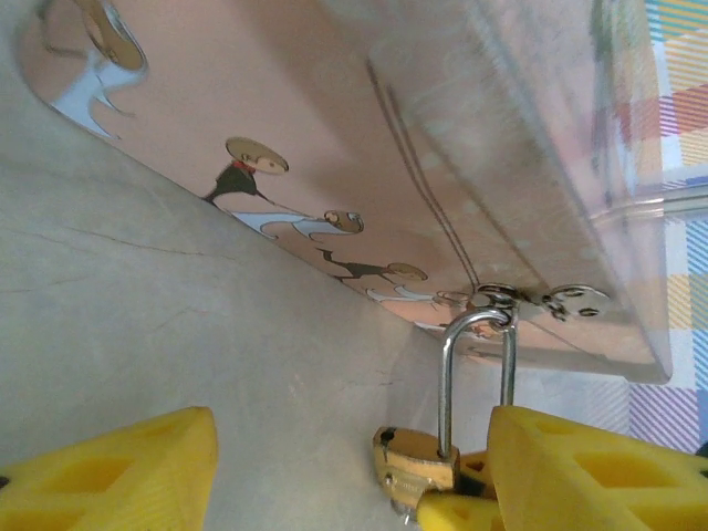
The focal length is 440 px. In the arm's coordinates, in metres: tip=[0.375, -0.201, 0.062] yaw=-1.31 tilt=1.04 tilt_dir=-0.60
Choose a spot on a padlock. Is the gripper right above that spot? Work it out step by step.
Padlock: pixel (414, 461)
Going straight down, the gripper lands at: (228, 410)
Offset right in the image ≈ 0.058 m
Offset up in the image ≈ -0.023 m
Image right, in the arm's axes = (cos(yaw), sin(yaw)) = (cos(-1.31), sin(-1.31)) = (0.258, -0.966)
Image up, in the arm's axes = (-sin(yaw), cos(yaw)) = (0.966, 0.258)
Move = offset right × image right + offset up × image up = 0.058 × (0.258, -0.966) + (-0.023) × (0.966, 0.258) = (-0.007, -0.062) m
Target = tip + move = (0.375, -0.201) + (-0.007, -0.062) = (0.368, -0.263) m
Length of the move = √((-0.007)² + (-0.062)²) = 0.062 m
Lined up (within 0.02 m)? 0.062 ≥ 0.02, so no
